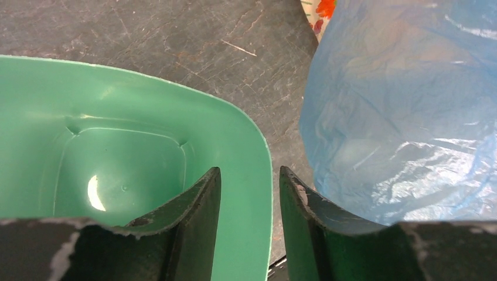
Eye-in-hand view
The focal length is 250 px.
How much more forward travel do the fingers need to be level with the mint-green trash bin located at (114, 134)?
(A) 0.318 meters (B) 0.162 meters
B
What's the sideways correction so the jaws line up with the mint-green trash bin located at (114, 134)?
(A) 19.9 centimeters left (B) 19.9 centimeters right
A
